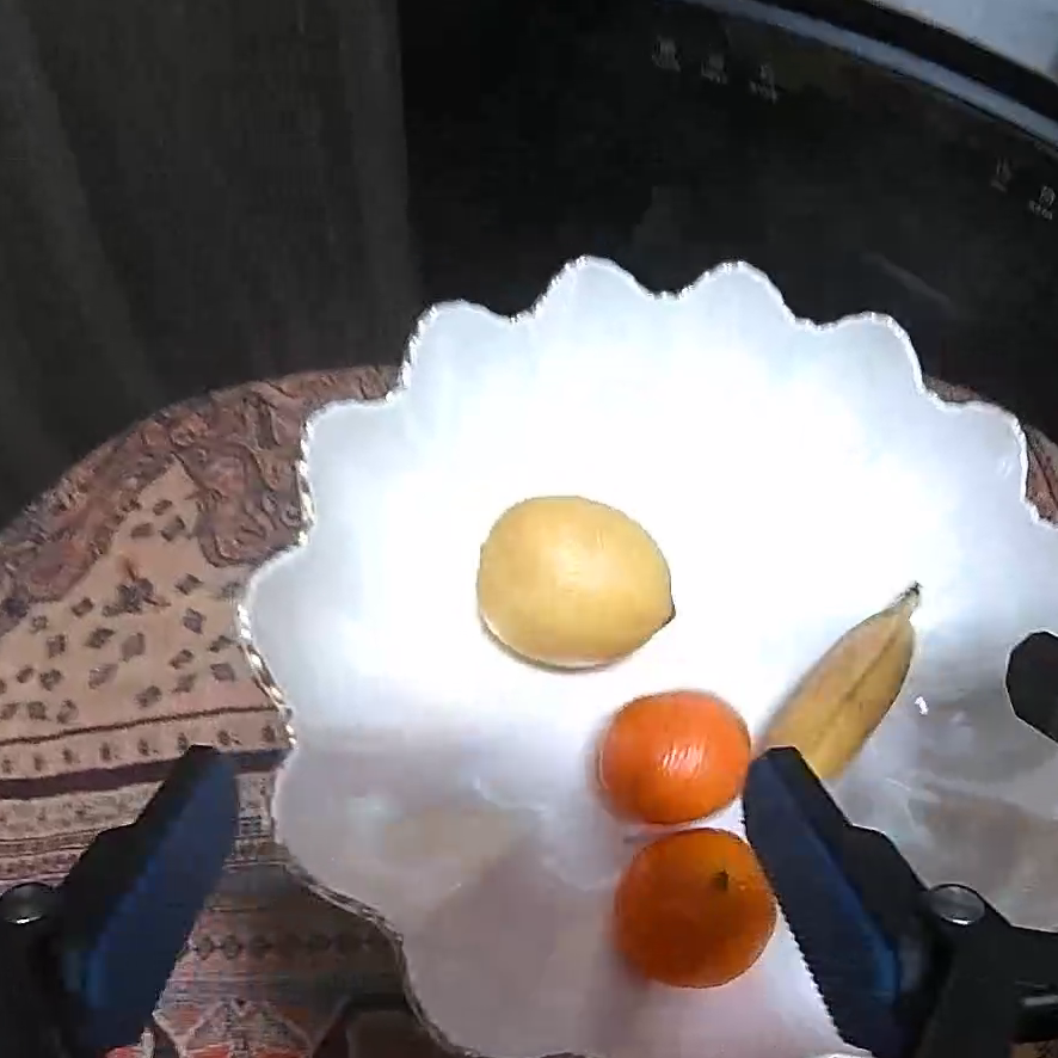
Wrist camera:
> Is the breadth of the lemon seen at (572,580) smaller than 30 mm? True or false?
false
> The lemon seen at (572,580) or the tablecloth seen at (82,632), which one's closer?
lemon
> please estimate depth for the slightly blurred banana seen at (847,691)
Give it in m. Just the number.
0.215
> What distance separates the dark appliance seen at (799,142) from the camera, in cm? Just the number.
32.4
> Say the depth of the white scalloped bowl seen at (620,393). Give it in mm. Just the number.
273
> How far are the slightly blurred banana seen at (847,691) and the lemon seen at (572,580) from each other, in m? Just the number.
0.099
